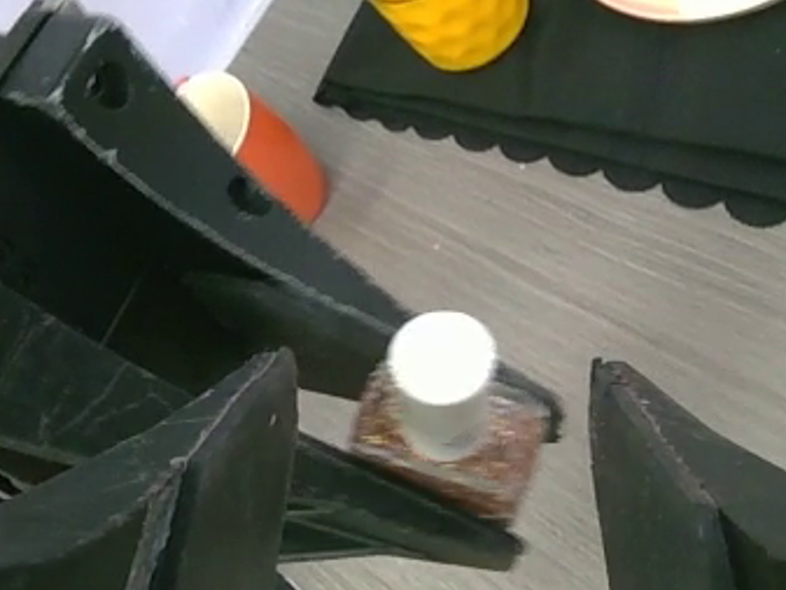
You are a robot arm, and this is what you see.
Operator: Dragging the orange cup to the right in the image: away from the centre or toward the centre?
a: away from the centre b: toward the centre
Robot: b
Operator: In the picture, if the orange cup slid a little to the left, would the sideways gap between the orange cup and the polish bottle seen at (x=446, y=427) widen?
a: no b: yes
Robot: b
